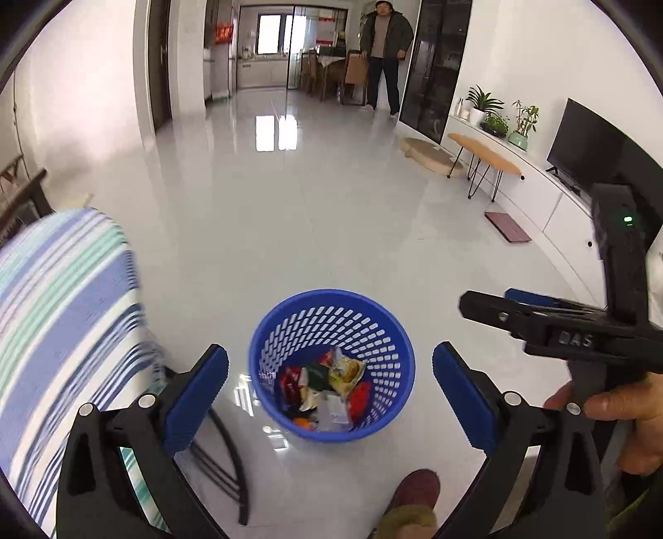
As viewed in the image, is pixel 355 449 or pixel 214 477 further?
pixel 355 449

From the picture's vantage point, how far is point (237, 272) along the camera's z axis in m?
0.796

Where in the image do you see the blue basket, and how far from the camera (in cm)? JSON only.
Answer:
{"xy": [265, 344], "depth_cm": 40.5}

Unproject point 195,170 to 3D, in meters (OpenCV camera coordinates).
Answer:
(-0.841, -0.668, 1.305)

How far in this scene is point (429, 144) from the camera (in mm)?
1882

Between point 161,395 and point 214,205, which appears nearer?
point 161,395

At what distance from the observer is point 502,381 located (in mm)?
615

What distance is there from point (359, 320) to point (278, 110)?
9.882ft

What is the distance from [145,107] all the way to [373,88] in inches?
115.72

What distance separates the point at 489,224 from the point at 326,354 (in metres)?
1.225

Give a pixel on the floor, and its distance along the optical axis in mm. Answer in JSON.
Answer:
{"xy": [290, 216], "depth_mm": 1037}

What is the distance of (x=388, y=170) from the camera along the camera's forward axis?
1500 mm

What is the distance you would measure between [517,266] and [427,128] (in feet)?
5.513

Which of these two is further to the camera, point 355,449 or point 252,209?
point 252,209

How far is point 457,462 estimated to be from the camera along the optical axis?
45.5 centimetres

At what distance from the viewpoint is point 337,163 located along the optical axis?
1.481m

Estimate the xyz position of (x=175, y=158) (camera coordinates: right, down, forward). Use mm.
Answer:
(-1143, -877, 1447)

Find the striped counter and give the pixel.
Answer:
[62, 315]

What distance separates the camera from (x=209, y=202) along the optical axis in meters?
1.059

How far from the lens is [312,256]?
0.884 metres
